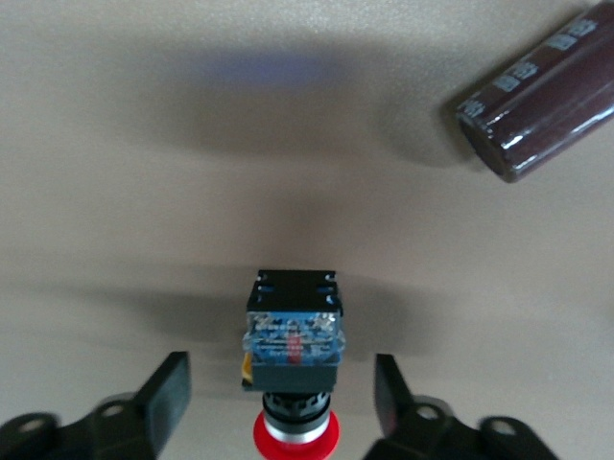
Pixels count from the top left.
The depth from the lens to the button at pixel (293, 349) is 14 cm.
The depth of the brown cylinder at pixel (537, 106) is 10 cm.
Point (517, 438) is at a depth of 10 cm.
